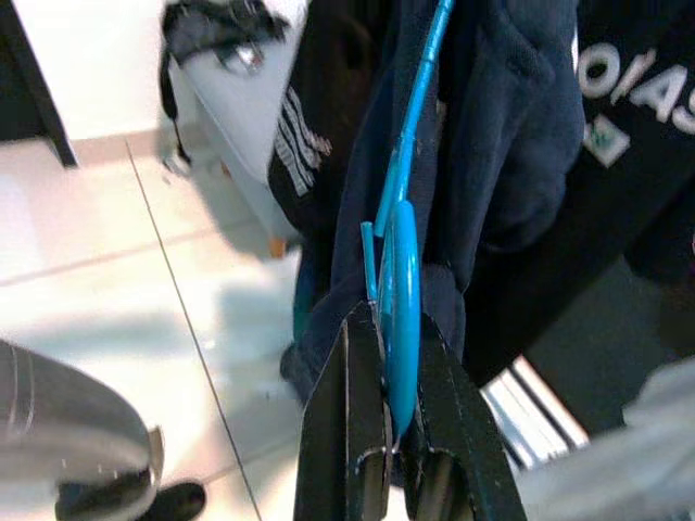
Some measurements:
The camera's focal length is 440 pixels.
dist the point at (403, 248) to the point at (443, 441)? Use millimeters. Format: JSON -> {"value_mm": 34}
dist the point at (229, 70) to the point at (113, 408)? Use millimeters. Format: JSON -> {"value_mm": 872}
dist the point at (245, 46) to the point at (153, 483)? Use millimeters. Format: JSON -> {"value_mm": 1031}
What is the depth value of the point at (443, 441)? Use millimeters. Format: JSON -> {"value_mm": 65}
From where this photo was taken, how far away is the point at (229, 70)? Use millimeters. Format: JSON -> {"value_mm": 1046}
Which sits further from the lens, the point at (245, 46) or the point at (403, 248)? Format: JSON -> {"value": "point at (245, 46)"}
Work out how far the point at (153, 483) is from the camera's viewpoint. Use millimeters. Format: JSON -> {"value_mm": 481}
